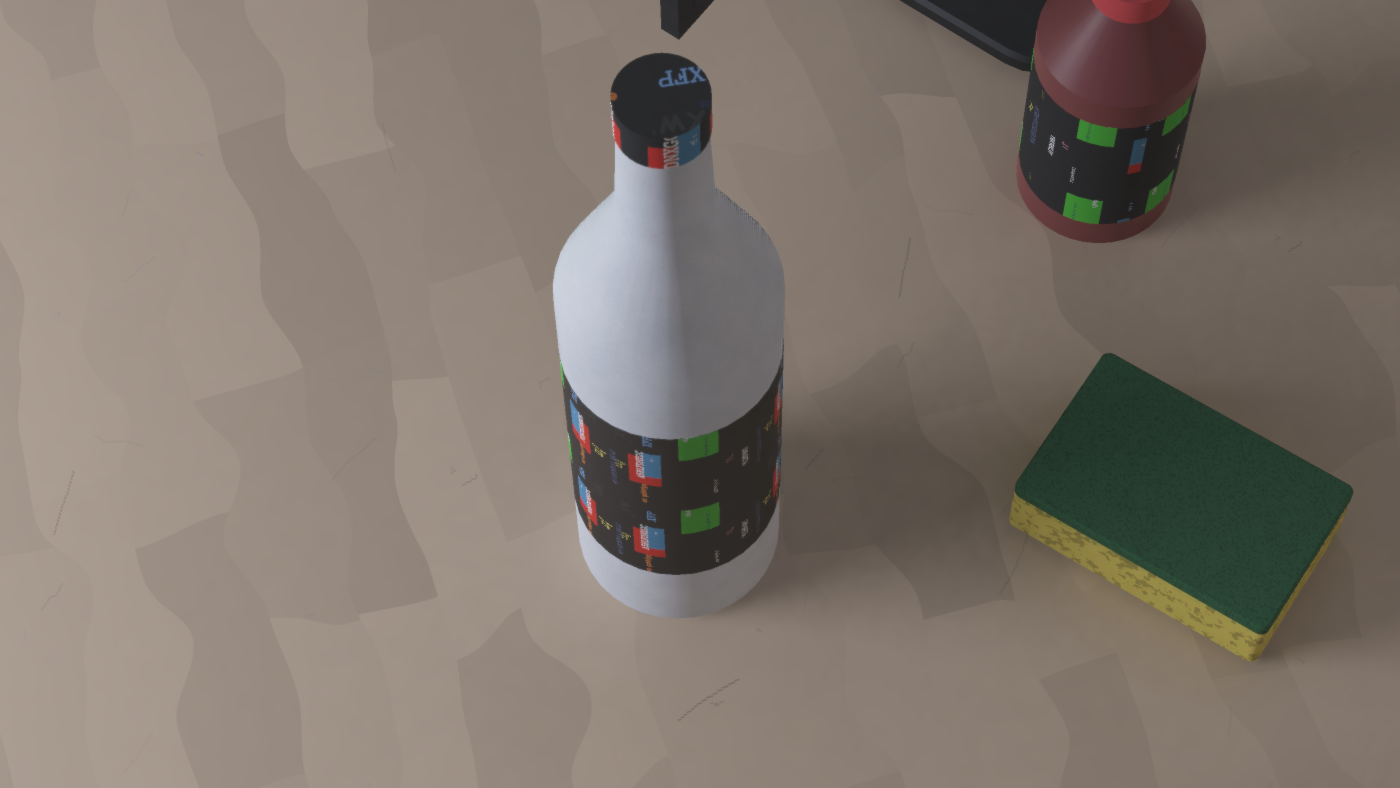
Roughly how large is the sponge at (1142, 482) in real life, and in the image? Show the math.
True span ≈ 10.8 cm
Edges: (1051, 430), (1307, 578)
Apparent span = √((1307 − 1051)² + (578 − 430)²) = 296 px
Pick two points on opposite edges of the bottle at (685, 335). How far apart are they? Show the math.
True span ≈ 7.4 cm
Edges: (557, 335), (783, 335)
Apparent span = 783 − 557 = 226 px
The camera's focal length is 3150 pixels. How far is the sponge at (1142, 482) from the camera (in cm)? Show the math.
Distance = focal length × true span / apparent span = 3150 × 10.8 / 296 = 114.9 cm
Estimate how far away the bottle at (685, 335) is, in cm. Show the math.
Distance = focal length × true span / apparent span = 3150 × 7.4 / 226 = 103.1 cm
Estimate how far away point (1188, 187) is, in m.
1.262
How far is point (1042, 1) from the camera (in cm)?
129.2
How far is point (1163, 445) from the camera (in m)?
1.173
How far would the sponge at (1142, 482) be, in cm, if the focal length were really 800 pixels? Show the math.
Distance = focal length × true span / apparent span = 800 × 10.8 / 296 = 29.2 cm
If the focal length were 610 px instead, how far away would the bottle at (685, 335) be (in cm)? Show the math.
Distance = focal length × true span / apparent span = 610 × 7.4 / 226 = 20.0 cm
